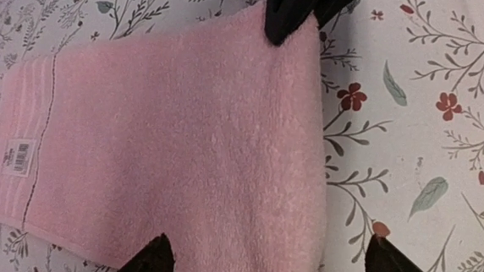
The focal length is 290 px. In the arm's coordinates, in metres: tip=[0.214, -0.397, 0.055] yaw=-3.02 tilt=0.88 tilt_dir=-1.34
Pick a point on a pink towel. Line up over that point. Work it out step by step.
Pink towel: at (184, 136)
Going straight down, the gripper lands at: (282, 246)
Error right in the image ≈ -0.055 m
Error up in the image ≈ 0.061 m
Image right, in the arm's axes = (cos(yaw), sin(yaw)) = (cos(-3.02), sin(-3.02)) = (-0.993, -0.121)
Image up, in the arm's axes = (-sin(yaw), cos(yaw)) = (0.121, -0.993)
Move = error right × image right + error up × image up = -0.055 × (-0.993, -0.121) + 0.061 × (0.121, -0.993) = (0.062, -0.054) m
Target = tip + move = (0.214, -0.397) + (0.062, -0.054) = (0.276, -0.451) m
Distance to move = √(0.062² + (-0.054)²) = 0.082 m
Lined up before moving (within 0.02 m)? 0.082 ≥ 0.02, so no
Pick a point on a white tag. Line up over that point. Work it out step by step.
White tag: at (18, 157)
Going straight down, the gripper lands at: (282, 246)
Error right in the image ≈ -0.221 m
Error up in the image ≈ 0.044 m
Image right, in the arm's axes = (cos(yaw), sin(yaw)) = (cos(-3.02), sin(-3.02)) = (-0.993, -0.121)
Image up, in the arm's axes = (-sin(yaw), cos(yaw)) = (0.121, -0.993)
Move = error right × image right + error up × image up = -0.221 × (-0.993, -0.121) + 0.044 × (0.121, -0.993) = (0.225, -0.017) m
Target = tip + move = (0.214, -0.397) + (0.225, -0.017) = (0.439, -0.414) m
Distance to move = √(0.225² + (-0.017)²) = 0.226 m
Lined up before moving (within 0.02 m)? 0.226 ≥ 0.02, so no
